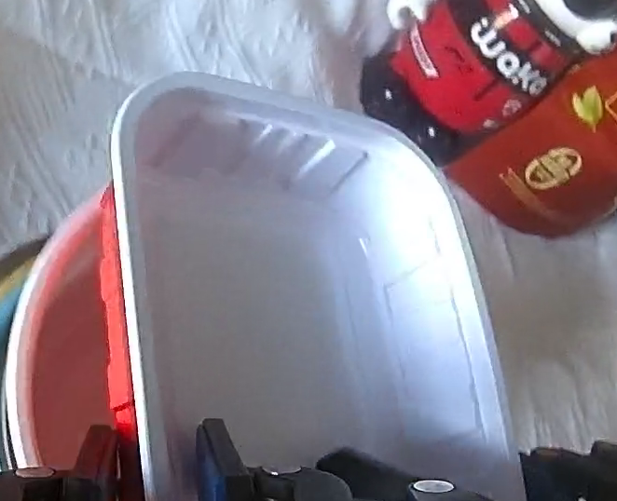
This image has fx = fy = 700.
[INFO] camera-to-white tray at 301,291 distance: 20 cm.
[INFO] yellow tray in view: No.
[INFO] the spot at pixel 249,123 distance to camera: 18 cm.
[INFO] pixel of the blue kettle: No blue kettle visible.
